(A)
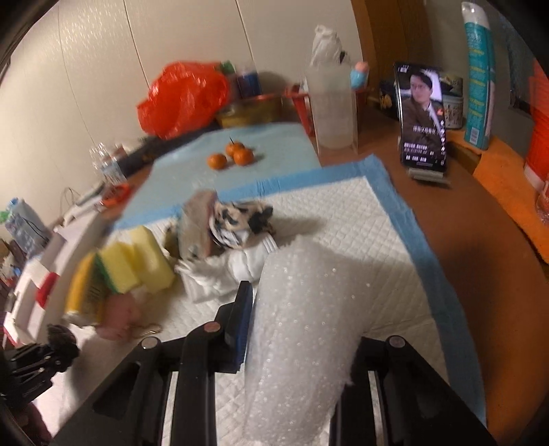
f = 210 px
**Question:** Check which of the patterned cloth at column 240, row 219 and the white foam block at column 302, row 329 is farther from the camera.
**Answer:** patterned cloth

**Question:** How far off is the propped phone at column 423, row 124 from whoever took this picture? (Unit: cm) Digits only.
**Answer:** 20.5

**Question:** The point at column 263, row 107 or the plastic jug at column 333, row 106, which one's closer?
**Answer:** plastic jug at column 333, row 106

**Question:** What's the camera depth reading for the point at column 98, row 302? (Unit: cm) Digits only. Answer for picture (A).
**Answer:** 13.6

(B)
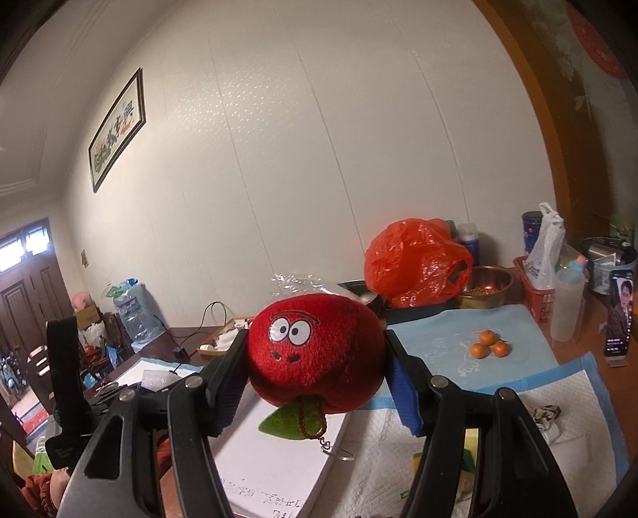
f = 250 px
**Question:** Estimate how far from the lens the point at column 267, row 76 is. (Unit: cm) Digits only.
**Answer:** 73.2

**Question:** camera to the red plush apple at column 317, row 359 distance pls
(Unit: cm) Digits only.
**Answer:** 9.0

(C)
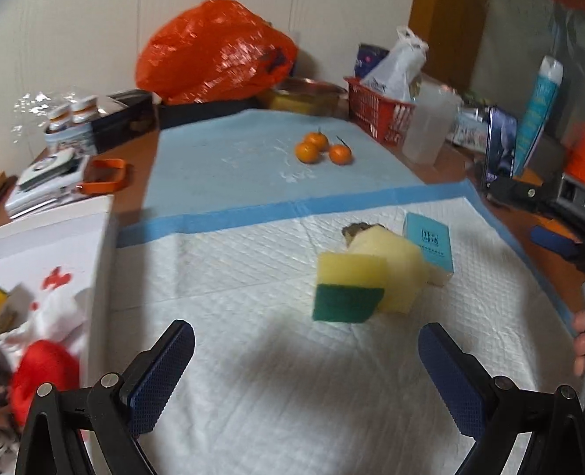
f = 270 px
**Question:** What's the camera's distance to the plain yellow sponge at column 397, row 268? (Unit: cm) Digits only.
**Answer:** 16.9

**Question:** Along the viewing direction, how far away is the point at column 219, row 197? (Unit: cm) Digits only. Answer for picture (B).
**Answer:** 99.0

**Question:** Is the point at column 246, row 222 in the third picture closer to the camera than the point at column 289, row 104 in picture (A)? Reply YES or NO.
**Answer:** YES

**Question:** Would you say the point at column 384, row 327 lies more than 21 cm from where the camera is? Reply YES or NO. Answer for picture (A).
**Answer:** NO

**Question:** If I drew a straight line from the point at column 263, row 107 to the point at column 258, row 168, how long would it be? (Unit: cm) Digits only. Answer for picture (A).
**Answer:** 19.2

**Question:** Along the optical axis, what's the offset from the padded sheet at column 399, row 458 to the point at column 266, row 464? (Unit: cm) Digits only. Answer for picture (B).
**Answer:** 4.6

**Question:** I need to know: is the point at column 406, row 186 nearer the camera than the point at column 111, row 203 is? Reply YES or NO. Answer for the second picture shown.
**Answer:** YES

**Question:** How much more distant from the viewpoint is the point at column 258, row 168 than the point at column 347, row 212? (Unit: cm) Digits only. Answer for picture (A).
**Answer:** 11.9

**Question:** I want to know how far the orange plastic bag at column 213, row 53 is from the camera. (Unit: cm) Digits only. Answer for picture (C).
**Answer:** 38.5

